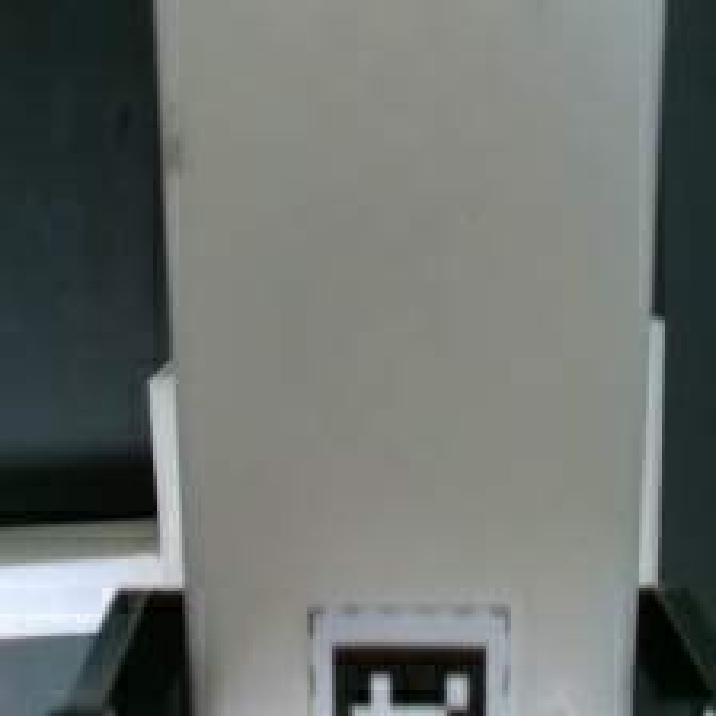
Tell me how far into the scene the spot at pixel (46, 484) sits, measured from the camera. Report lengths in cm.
Somewhere near 25.9 centimeters.

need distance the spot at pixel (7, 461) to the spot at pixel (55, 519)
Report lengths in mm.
About 29 millimeters, straight-line.

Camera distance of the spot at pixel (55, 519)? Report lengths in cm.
Roughly 26.1 centimeters from the viewpoint.

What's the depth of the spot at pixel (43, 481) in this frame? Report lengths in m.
Looks like 0.259 meters.

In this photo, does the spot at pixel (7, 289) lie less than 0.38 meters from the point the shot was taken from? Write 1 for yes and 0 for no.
1

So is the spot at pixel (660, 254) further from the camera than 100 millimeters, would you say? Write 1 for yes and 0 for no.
1

